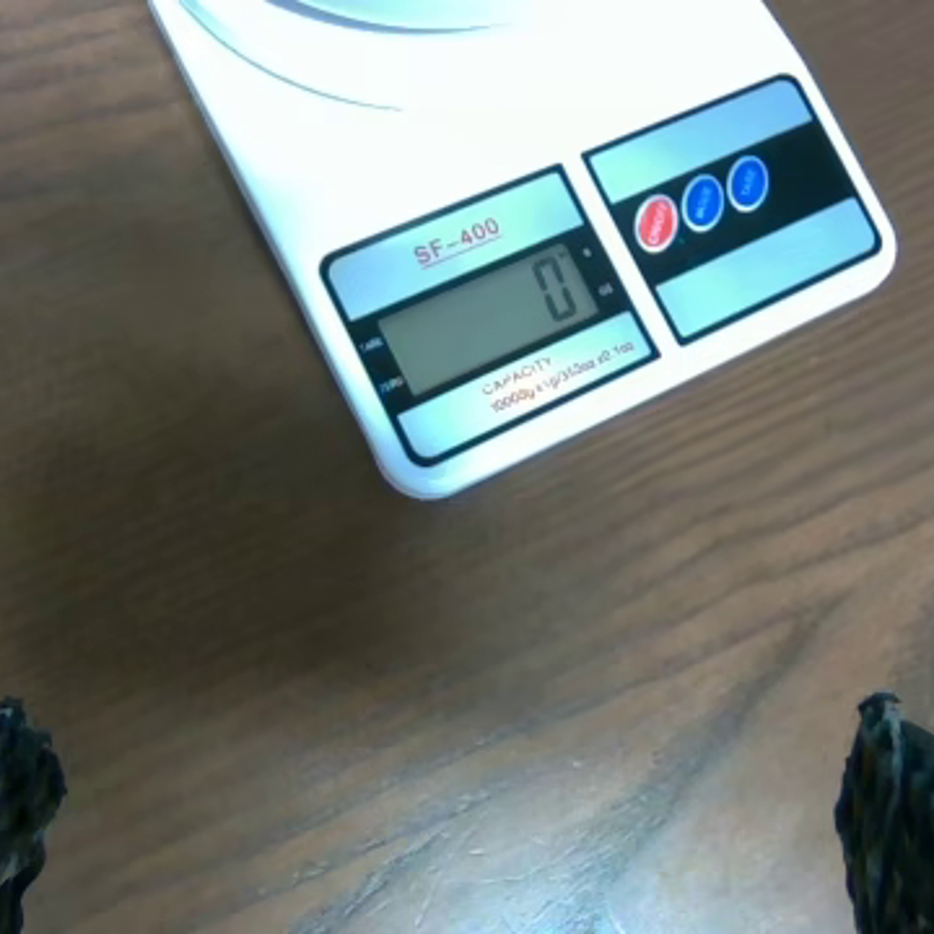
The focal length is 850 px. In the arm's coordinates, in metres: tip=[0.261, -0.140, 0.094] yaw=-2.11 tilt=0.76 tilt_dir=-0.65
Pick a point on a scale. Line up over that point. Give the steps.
Scale: at (556, 185)
Where the gripper would land: (403, 748)
Gap right in the picture ≈ 0.033 m
Gap up in the picture ≈ 0.134 m
Picture right, in the arm's axes = (cos(yaw), sin(yaw)) = (cos(-2.11), sin(-2.11)) = (-0.513, -0.858)
Picture up, in the arm's axes = (-sin(yaw), cos(yaw)) = (0.858, -0.513)
Move = gap right × picture right + gap up × picture up = 0.033 × (-0.513, -0.858) + 0.134 × (0.858, -0.513) = (0.098, -0.097) m
Goal = tip + move = (0.261, -0.140) + (0.098, -0.097) = (0.359, -0.237) m
Length of the move = √(0.098² + (-0.097)²) = 0.138 m
Lined up before the move (within 0.02 m)? 0.138 ≥ 0.02, so no
